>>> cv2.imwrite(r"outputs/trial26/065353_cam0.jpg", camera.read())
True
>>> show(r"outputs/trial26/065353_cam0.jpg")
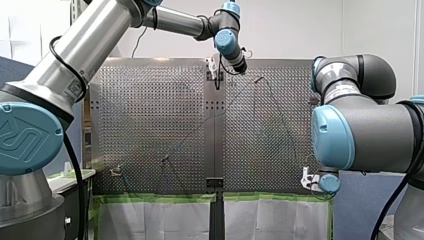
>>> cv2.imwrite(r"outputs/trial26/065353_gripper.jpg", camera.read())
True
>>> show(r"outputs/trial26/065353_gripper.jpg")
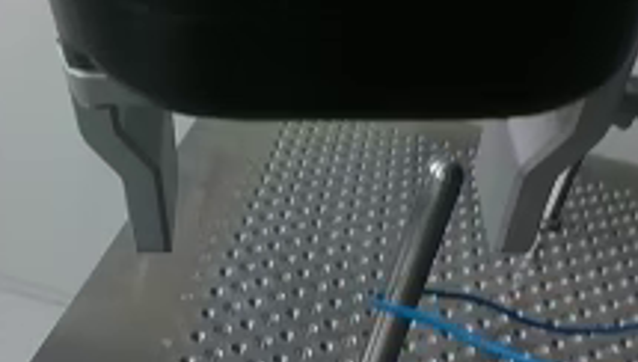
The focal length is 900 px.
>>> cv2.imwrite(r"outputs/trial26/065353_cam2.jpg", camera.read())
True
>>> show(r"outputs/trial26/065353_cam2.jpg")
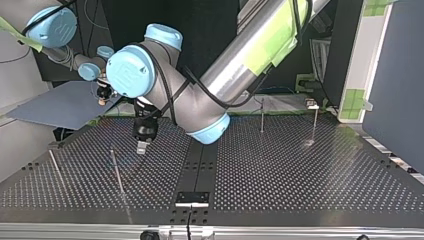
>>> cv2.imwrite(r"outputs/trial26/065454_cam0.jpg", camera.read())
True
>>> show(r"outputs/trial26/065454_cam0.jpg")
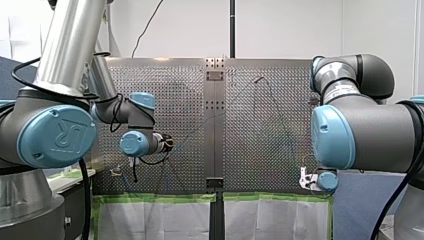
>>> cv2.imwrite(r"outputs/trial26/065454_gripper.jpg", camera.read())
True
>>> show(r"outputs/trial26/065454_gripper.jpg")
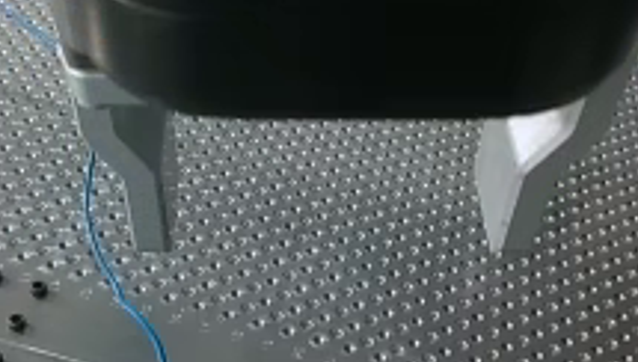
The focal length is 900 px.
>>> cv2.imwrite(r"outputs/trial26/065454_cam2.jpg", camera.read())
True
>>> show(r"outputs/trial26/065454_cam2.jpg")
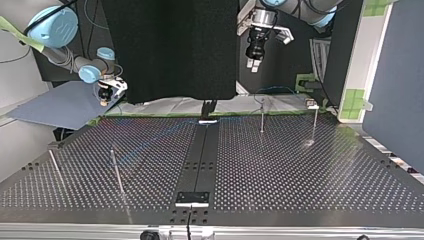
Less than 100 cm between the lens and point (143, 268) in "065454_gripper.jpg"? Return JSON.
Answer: {"answer": true}
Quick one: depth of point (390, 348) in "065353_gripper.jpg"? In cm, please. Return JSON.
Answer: {"answer_cm": 29.4}
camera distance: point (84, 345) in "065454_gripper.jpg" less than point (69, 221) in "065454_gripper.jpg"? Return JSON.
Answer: {"answer": true}
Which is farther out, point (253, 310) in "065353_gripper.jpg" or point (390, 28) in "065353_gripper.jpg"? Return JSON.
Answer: {"answer": "point (253, 310) in \"065353_gripper.jpg\""}
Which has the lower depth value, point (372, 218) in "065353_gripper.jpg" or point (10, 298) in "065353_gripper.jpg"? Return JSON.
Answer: {"answer": "point (372, 218) in \"065353_gripper.jpg\""}
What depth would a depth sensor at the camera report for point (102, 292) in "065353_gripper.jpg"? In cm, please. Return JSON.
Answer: {"answer_cm": 43.1}
